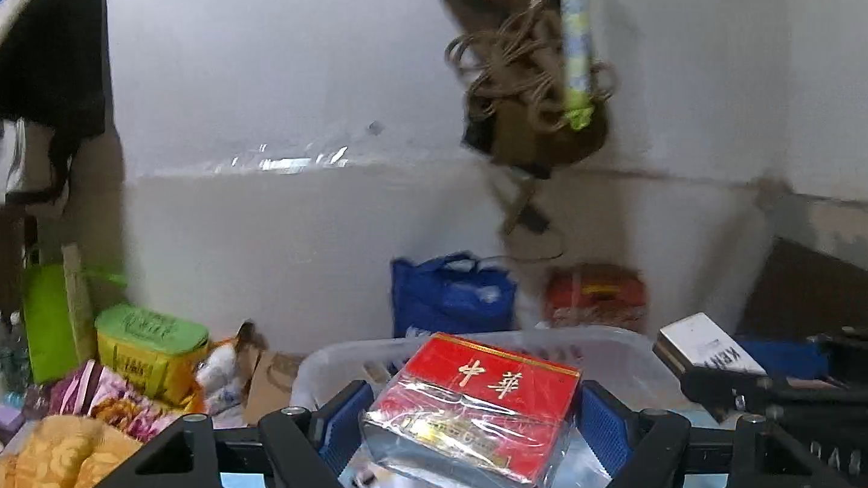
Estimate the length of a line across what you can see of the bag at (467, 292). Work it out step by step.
Actual span ~ 26.0 cm
Edge pixels: (392, 297), (516, 290)
Span in pixels = sqrt((516 - 392)**2 + (297 - 290)**2) = 124 px
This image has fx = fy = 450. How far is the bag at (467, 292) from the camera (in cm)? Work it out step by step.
Depth = focal length * actual span / span in pixels = 450 * 26.0 / 124 = 94.4 cm
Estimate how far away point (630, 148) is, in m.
1.01
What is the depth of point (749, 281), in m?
1.20
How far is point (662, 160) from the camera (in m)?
1.03
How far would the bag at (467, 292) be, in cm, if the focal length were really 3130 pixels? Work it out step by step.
Depth = focal length * actual span / span in pixels = 3130 * 26.0 / 124 = 656.3 cm
